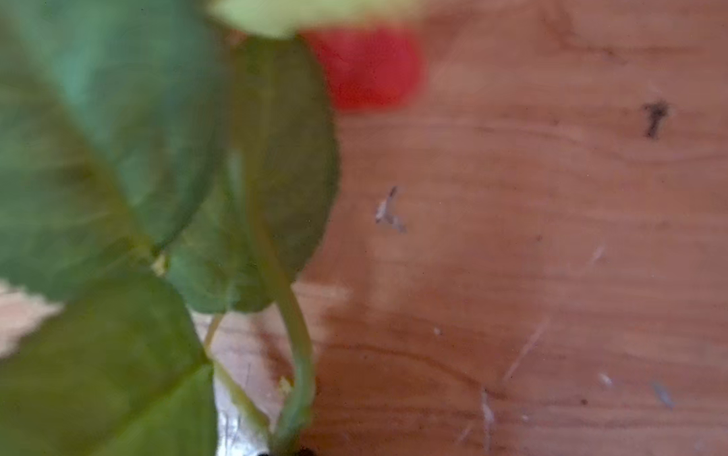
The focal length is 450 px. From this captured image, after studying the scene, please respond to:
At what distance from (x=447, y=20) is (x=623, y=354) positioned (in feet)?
0.216

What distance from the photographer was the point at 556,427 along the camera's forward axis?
0.097 meters

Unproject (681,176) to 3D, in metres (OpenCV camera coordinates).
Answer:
(0.053, -0.008, 0.088)

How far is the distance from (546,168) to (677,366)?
0.041 m

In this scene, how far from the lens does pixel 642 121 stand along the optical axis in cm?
8.7

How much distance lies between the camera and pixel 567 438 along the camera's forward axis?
9.7 cm

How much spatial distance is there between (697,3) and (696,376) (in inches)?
2.38

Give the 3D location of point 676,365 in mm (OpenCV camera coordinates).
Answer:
(55, 23, 94)

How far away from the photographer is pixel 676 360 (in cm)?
9.4

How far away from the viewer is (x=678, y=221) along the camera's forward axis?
3.53 inches

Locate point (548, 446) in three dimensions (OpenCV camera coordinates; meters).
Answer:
(0.035, 0.040, 0.098)

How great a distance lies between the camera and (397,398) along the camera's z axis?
0.097 m

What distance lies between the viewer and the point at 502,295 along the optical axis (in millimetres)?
93

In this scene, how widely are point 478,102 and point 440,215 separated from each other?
2.0 centimetres

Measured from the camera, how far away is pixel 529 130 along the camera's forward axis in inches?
3.43

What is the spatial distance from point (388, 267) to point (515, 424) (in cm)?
3.8

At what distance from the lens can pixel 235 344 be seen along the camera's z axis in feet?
0.313
